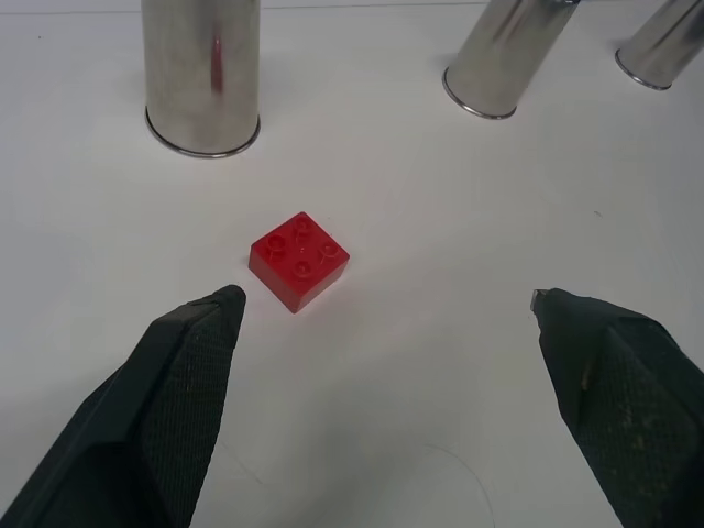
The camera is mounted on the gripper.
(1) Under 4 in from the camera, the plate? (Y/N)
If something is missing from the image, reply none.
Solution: none
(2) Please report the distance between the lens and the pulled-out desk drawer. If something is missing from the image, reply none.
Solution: none
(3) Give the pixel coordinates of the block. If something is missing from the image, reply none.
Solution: column 299, row 260
